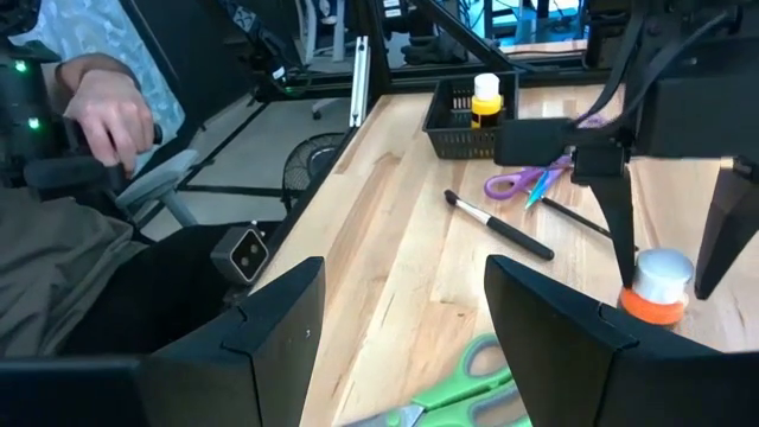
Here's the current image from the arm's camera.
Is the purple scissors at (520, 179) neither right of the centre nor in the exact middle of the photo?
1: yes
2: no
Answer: 2
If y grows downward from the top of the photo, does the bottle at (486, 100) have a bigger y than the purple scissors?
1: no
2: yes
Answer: 1
